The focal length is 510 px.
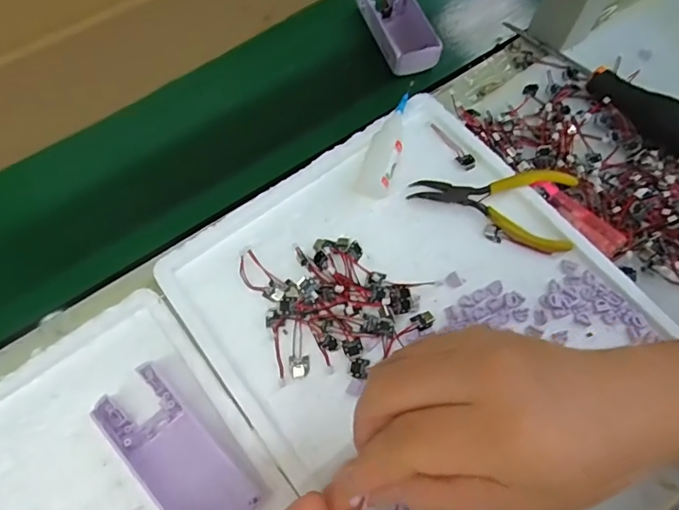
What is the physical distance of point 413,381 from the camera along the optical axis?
0.635 ft

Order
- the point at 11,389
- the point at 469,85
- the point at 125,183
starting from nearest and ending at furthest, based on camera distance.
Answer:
the point at 11,389, the point at 125,183, the point at 469,85

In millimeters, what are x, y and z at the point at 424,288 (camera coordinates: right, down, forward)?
(58, 23, 346)

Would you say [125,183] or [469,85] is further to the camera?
[469,85]

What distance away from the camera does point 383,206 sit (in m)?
0.373

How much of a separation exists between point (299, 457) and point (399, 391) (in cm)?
13.7

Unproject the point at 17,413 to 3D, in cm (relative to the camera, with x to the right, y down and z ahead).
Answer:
(-19.8, 9.7, 31.1)

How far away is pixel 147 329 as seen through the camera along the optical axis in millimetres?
334

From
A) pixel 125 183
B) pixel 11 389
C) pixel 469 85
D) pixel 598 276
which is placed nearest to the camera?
pixel 11 389

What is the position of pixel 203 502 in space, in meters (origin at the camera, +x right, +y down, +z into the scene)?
(-0.077, 0.141, 0.289)

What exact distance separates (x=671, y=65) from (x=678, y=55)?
1.5 centimetres

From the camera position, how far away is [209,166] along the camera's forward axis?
0.418 metres

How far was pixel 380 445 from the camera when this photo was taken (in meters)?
0.192

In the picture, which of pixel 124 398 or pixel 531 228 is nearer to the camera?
pixel 124 398

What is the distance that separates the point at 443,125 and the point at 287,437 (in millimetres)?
258

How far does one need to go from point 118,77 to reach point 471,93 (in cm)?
30.6

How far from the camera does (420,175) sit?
0.389 metres

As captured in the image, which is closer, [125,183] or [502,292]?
[502,292]

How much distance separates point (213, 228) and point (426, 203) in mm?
155

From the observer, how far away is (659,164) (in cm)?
40.2

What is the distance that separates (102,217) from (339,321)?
21.0 cm

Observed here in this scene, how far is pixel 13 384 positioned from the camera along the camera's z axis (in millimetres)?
313

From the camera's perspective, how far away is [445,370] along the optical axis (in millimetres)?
190
